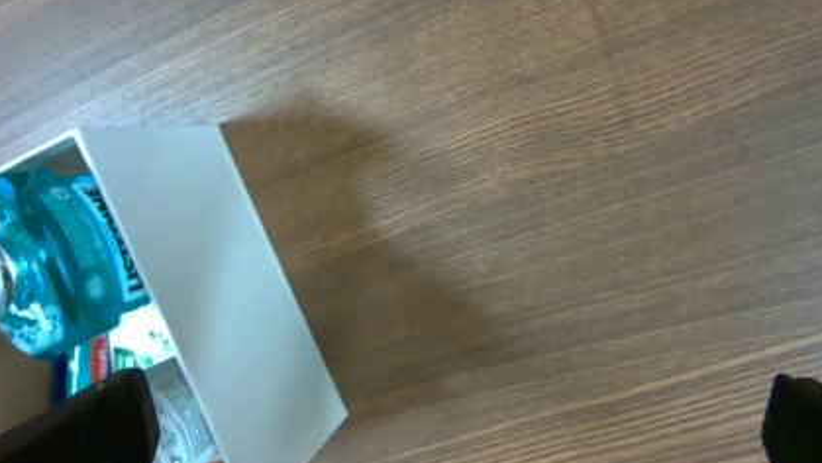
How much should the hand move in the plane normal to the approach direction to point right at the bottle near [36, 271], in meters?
left by 0.164 meters, down by 0.061 meters

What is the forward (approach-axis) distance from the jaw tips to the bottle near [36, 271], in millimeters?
124 millimeters

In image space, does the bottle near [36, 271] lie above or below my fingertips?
above

